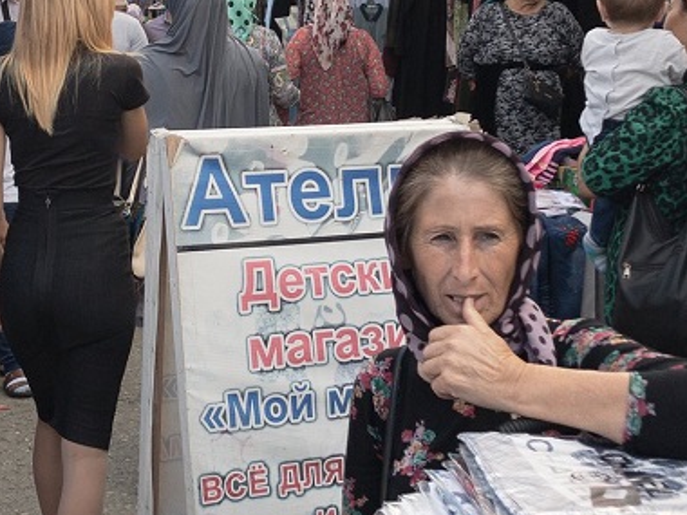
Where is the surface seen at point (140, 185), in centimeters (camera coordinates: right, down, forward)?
(-77, -27, 499)

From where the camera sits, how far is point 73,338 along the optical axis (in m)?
3.68

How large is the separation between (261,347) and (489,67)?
3.89 metres

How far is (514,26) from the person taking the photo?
268 inches

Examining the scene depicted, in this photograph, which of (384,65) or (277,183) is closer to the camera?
(277,183)

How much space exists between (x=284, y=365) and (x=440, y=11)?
5.35 metres

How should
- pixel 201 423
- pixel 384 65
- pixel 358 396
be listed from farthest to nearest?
pixel 384 65 → pixel 201 423 → pixel 358 396

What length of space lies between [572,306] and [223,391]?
2.49 m

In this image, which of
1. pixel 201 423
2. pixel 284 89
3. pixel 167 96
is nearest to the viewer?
pixel 201 423

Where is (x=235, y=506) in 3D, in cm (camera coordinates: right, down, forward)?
(-26, 61, 325)

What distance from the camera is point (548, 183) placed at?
575cm

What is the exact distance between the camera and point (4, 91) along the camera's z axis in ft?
12.0

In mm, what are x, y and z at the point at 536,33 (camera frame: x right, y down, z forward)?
(976, -1137, 6784)

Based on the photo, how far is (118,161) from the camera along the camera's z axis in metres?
3.88

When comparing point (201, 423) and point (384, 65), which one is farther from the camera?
point (384, 65)

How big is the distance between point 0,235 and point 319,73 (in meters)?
4.30

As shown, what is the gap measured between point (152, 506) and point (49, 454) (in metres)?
0.70

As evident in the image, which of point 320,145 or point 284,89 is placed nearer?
point 320,145

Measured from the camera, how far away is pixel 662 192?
13.3 ft

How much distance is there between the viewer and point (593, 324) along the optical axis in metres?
1.97

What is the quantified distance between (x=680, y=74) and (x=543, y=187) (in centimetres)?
122

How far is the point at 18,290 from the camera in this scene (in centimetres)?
369

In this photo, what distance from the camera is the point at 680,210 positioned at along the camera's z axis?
13.3 ft
